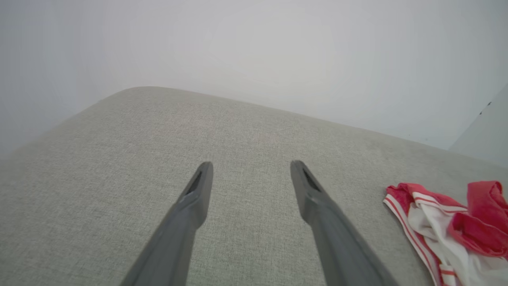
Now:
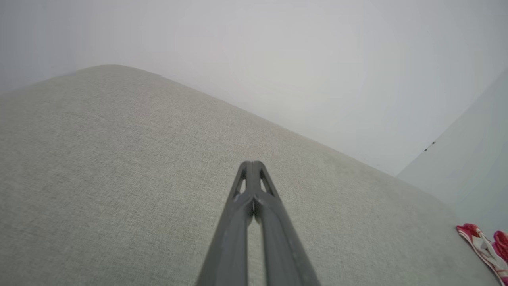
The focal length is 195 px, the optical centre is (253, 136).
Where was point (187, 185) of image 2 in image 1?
[223, 200]
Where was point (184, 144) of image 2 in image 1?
[213, 156]
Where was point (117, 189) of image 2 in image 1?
[154, 215]
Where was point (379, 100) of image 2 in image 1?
[416, 67]
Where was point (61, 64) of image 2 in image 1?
[89, 96]
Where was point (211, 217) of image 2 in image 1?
[255, 233]
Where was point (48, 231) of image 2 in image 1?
[94, 271]
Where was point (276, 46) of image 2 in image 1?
[290, 32]
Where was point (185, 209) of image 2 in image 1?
[226, 228]
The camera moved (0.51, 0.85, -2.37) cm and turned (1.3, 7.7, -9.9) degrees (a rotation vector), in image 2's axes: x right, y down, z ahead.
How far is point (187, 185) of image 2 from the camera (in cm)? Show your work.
Match in image 1: (223, 200)
Lens distortion: small
Without the rotation = (223, 200) rotated by (-1.3, -7.7, 9.9) degrees = (184, 199)
Parallax in y = 199 - 185 = 14 px
Pixels from centre = 199 - 136 = 63 px
Depth = (focal length * move down - pixels from centre * move ahead) / parallax = (195 * 0.85 - 63 * (-2.37)) / 14 = (165.75 - (-149.31)) / 14 = 315.06 / 14 = 22.5 cm
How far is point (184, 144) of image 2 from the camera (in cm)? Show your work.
Match in image 1: (213, 156)
Lens distortion: small
Without the rotation = (213, 156) rotated by (-1.3, -7.7, 9.9) degrees = (181, 152)
Parallax in y = 152 - 144 = 8 px, too small to triangulate
Depth ~ 28.1 cm
